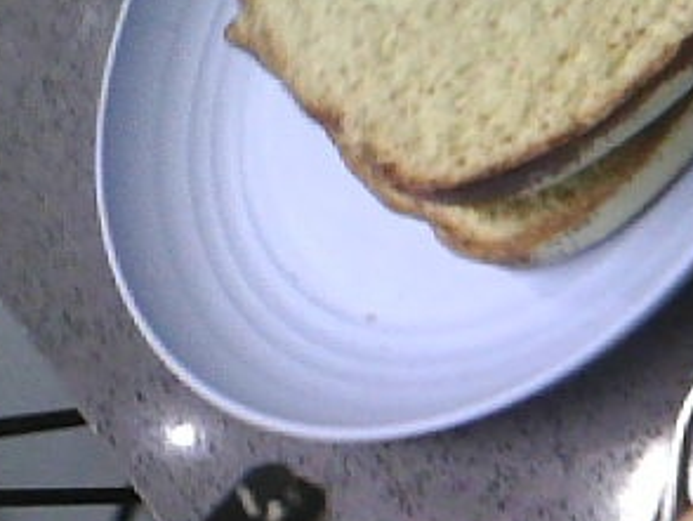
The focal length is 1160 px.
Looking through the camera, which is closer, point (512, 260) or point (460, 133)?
point (460, 133)

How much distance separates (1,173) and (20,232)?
2.9cm

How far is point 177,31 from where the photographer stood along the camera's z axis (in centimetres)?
37.2

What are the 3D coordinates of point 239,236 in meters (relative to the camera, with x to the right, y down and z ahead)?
(-0.031, -0.007, 0.349)

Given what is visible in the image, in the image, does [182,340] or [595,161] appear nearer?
[595,161]

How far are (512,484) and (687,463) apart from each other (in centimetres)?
4.7

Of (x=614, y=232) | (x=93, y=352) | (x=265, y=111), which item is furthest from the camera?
(x=93, y=352)

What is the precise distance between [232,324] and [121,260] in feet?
0.13

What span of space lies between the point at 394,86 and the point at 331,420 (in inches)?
3.21

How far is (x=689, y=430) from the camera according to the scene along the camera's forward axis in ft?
0.79

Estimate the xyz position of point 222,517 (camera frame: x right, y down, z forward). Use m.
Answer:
(-0.010, 0.022, 0.102)

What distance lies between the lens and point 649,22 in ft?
0.73

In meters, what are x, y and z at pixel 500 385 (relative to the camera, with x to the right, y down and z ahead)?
(0.034, 0.027, 0.254)

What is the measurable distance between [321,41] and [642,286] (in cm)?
9.0

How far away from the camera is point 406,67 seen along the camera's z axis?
0.820ft

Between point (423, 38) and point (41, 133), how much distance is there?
22.3 cm

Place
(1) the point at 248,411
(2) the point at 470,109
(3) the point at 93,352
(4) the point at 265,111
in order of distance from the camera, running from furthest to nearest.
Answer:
(3) the point at 93,352, (4) the point at 265,111, (1) the point at 248,411, (2) the point at 470,109

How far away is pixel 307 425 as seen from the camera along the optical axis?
10.91 inches

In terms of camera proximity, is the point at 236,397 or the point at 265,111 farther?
the point at 265,111

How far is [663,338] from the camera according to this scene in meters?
0.26

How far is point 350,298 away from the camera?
0.32 meters

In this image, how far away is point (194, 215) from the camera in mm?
356

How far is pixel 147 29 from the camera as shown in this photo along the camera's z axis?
0.37m
